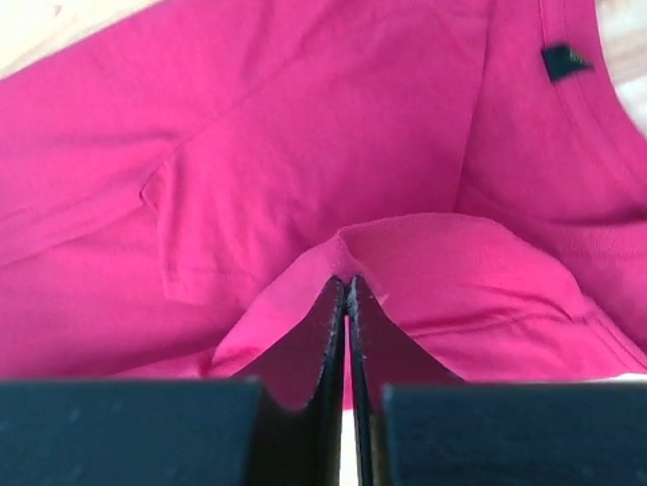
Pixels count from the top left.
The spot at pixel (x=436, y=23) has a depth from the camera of 9 in.
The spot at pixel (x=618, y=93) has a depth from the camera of 9 in.
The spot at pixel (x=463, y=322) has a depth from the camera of 10 in.
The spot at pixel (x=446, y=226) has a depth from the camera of 10 in.
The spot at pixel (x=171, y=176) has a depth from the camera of 12 in.
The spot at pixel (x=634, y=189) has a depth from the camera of 9 in.
